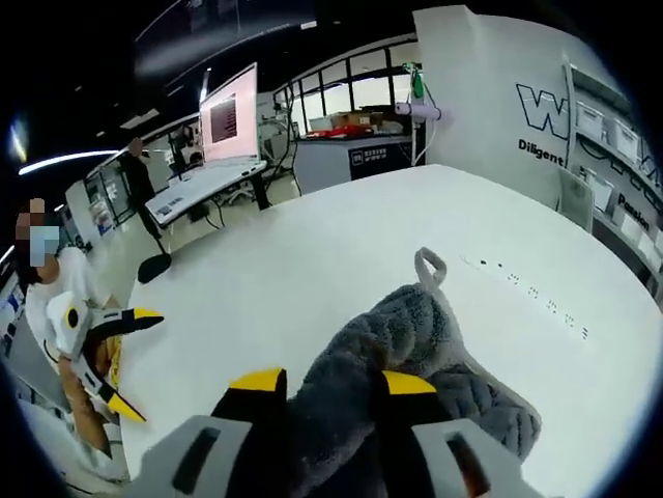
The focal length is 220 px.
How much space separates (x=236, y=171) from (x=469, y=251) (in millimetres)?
478

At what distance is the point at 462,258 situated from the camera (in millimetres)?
309

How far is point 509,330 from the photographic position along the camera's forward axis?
194 millimetres

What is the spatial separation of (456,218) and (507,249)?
0.14 m

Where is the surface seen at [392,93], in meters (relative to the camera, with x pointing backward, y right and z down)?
(-2.518, 0.939, -2.718)

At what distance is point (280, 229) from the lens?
1.456ft

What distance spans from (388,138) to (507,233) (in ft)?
6.51

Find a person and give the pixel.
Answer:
(70, 271)

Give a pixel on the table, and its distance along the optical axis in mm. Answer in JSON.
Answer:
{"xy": [311, 259], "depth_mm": 348}

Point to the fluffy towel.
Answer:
(414, 332)

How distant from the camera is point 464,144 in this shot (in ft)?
5.77

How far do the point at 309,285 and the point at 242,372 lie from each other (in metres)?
0.15

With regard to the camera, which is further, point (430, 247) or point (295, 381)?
point (430, 247)

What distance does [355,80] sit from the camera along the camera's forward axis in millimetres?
2828

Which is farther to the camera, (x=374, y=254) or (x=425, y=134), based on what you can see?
(x=425, y=134)

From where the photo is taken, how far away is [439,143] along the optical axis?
195.5 centimetres

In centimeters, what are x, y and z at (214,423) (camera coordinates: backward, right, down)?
(-5.0, -3.9, 5.2)

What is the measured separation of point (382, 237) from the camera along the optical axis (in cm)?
38.0

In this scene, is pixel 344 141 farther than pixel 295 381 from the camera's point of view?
Yes

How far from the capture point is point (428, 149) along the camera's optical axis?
2.10 m
